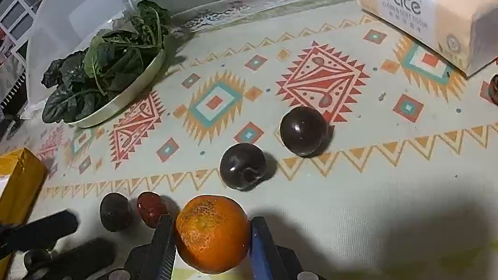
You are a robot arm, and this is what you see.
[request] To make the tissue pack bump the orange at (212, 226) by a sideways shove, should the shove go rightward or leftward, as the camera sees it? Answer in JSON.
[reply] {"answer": "leftward"}
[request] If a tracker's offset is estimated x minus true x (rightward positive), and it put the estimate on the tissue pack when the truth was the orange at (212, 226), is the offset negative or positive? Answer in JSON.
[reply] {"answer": "positive"}
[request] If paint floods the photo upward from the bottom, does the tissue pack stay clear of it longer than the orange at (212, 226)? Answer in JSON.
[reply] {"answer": "yes"}
